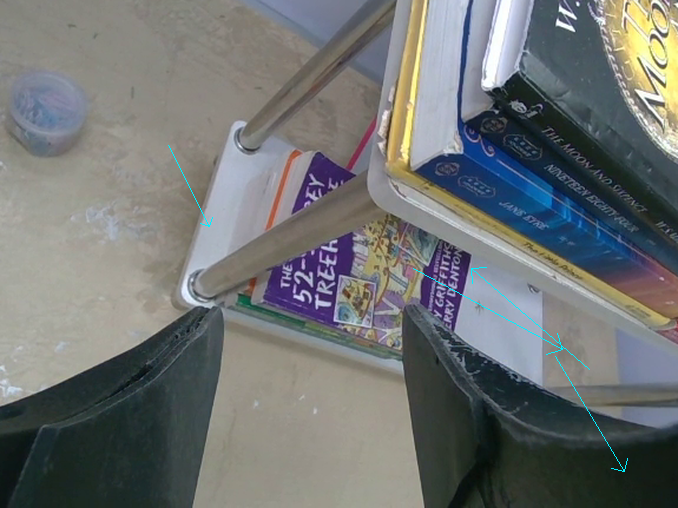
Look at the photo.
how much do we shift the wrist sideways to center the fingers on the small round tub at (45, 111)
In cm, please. Left: 24.6 cm.
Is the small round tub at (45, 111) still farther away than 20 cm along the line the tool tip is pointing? Yes.
